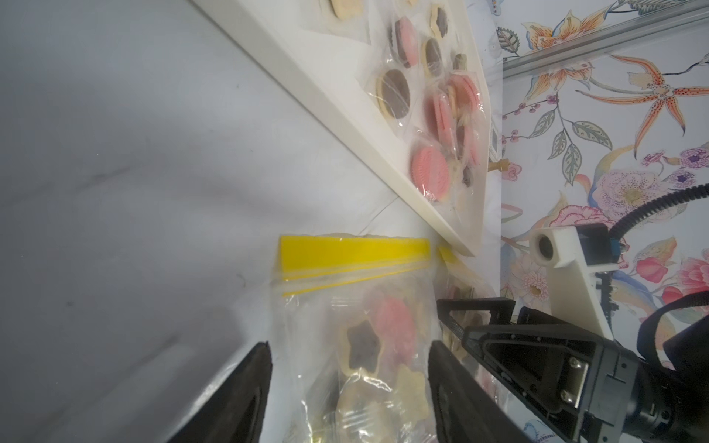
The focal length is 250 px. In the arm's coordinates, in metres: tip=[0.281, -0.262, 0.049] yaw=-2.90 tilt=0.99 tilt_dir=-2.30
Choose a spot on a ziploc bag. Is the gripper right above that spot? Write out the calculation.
Ziploc bag: pixel (355, 288)
Where the gripper would land: (292, 331)
Error right in the picture ≈ 0.047 m
Error up in the picture ≈ 0.011 m
Picture right, in the arm's axes = (cos(yaw), sin(yaw)) = (cos(-2.90), sin(-2.90)) = (-0.971, -0.239)
Picture up, in the arm's axes = (-sin(yaw), cos(yaw)) = (0.239, -0.971)
Move = error right × picture right + error up × picture up = 0.047 × (-0.971, -0.239) + 0.011 × (0.239, -0.971) = (-0.043, -0.022) m
Goal = tip + move = (0.281, -0.262) + (-0.043, -0.022) = (0.238, -0.284) m
Distance to move = √((-0.043)² + (-0.022)²) = 0.048 m
Lined up (within 0.02 m)? 0.048 ≥ 0.02, so no
